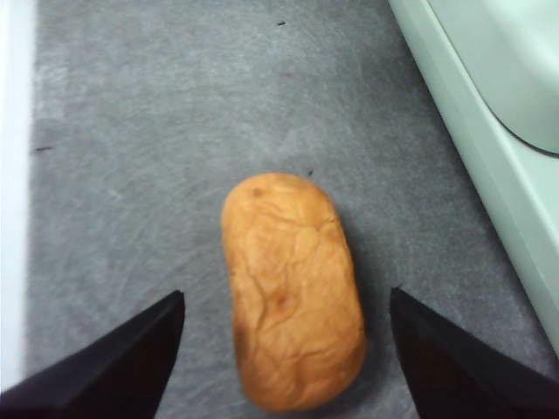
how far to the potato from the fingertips 10 millimeters
